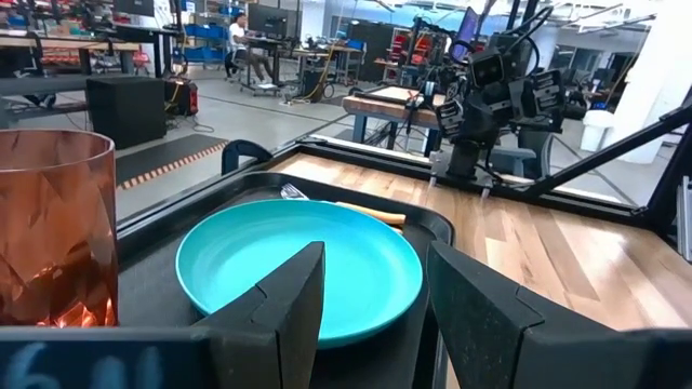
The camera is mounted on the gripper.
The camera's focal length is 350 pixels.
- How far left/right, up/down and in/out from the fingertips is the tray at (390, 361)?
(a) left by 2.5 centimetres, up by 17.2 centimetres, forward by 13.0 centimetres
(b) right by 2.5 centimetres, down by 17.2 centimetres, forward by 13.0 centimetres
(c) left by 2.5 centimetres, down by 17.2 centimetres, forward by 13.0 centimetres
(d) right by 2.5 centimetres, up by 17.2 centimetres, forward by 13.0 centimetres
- (b)
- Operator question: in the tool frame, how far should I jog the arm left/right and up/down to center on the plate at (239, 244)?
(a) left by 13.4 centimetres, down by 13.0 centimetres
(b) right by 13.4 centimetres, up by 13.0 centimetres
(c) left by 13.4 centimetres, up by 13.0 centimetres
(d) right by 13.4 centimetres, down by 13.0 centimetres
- (a)
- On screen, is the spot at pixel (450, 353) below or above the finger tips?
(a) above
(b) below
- (b)
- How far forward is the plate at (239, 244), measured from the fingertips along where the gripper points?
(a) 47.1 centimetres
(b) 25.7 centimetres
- (b)
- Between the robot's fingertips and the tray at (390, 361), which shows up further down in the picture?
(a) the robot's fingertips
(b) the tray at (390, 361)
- (b)
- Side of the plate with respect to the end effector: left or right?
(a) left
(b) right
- (a)
